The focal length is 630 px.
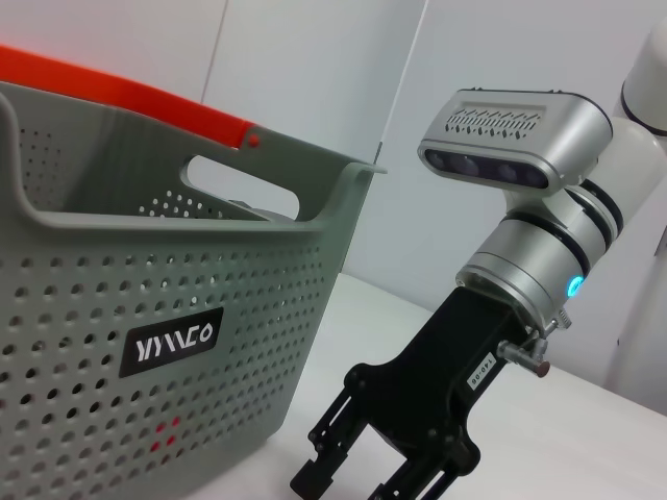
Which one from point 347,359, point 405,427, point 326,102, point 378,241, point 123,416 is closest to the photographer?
point 123,416

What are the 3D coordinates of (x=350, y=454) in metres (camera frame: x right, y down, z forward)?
(0.016, 0.140, 0.444)

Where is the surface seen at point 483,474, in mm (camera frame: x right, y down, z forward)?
(116, 164, 477)

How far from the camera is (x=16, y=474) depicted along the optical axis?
0.23m

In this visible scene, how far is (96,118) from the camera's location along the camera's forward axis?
49.7 cm

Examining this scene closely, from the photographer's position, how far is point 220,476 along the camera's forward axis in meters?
0.37

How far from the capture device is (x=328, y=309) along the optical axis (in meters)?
0.76

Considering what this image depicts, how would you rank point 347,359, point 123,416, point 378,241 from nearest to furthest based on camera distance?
1. point 123,416
2. point 347,359
3. point 378,241

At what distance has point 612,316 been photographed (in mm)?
834

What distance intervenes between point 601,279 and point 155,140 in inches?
23.89

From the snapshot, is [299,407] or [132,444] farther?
[299,407]

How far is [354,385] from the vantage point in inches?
13.74

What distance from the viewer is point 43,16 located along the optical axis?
45.2 cm

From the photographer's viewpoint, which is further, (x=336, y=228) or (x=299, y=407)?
(x=299, y=407)

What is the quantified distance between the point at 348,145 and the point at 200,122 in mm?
400

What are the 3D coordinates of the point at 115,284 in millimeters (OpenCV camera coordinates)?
(-78, 11, 236)

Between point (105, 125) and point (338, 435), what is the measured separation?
310 mm

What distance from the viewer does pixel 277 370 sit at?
377mm

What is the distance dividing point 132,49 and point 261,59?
168mm

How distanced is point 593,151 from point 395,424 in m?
0.17

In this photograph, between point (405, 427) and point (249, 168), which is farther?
point (249, 168)

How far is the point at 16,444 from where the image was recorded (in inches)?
8.88

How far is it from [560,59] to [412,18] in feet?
0.69
